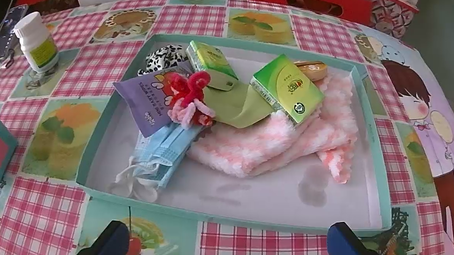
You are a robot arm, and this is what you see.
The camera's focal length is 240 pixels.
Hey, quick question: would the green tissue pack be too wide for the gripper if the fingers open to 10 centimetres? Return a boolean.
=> False
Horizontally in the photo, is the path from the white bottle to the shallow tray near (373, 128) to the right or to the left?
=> right
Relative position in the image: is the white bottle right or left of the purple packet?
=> left
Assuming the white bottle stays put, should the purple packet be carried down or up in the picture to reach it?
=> up
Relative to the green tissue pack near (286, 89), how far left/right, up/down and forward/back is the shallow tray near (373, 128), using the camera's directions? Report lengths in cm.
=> 11.2 right, then 3.1 down, then 2.3 forward
